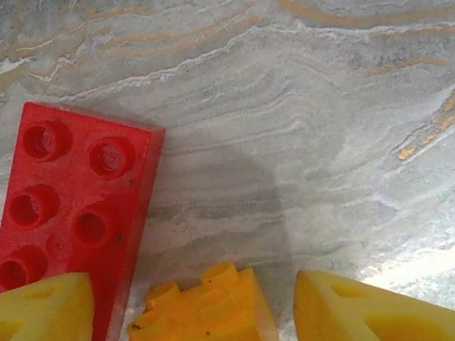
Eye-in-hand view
If you crop this photo from the top edge downward, is the red brick near (78, 212) the last of the two to be cut away, compared with the orange brick near (201, 335)?
no
After a top-bottom mirror of this image, would the red brick near (78, 212) sit in the left or right half?
left
After rotating the frame by 180°, which direction from the orange brick near (201, 335), right or left, would you look to find the red brick near (78, 212)?
right
